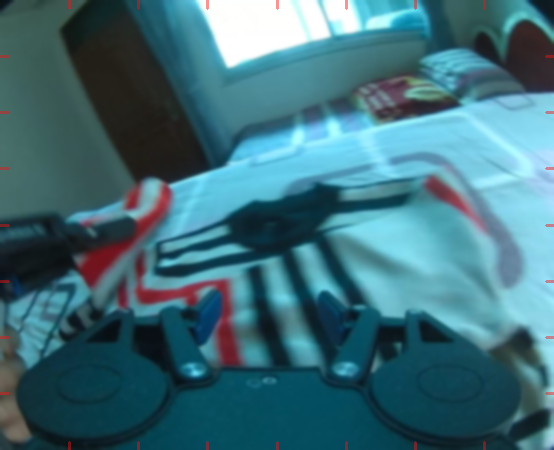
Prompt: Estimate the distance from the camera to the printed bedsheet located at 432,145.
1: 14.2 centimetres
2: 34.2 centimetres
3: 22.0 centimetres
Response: 2

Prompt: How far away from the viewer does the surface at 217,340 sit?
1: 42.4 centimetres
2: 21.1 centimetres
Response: 2

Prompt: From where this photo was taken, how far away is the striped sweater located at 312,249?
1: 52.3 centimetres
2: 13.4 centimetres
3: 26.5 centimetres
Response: 3

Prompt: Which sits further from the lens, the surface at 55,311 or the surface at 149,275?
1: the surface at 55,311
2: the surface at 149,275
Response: 1

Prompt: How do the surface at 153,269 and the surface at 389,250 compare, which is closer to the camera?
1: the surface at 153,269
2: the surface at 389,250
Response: 2

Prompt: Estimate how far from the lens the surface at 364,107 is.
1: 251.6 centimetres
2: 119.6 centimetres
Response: 2

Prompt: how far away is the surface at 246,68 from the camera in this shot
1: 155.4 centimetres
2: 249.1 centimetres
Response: 1

